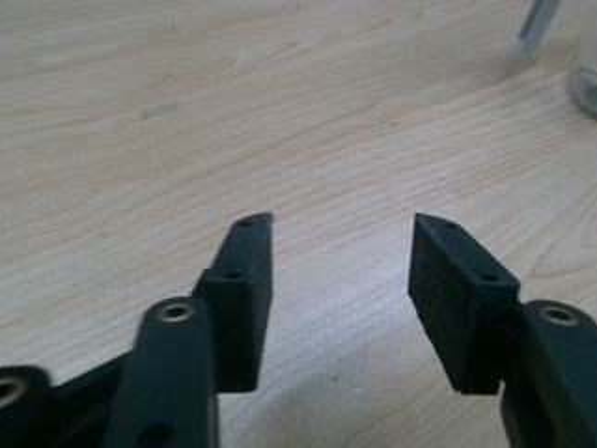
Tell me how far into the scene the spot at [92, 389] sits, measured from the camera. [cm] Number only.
6.3
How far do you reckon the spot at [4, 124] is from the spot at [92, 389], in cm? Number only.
26.6
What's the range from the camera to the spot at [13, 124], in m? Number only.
0.263
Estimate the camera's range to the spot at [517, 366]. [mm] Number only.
69
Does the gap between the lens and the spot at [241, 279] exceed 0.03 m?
yes
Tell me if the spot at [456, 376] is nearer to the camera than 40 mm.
no
